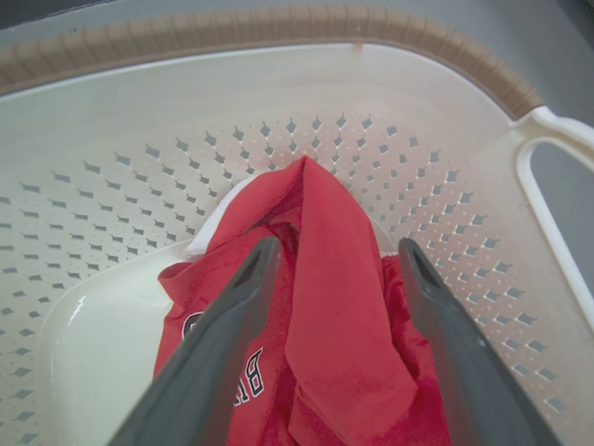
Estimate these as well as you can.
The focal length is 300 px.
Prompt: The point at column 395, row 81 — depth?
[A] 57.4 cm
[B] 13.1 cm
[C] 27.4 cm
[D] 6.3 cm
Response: B

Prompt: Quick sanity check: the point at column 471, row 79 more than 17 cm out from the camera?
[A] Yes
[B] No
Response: B

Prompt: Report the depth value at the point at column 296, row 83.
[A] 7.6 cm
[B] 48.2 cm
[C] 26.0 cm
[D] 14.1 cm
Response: D

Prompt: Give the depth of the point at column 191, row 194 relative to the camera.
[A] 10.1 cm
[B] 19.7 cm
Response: B

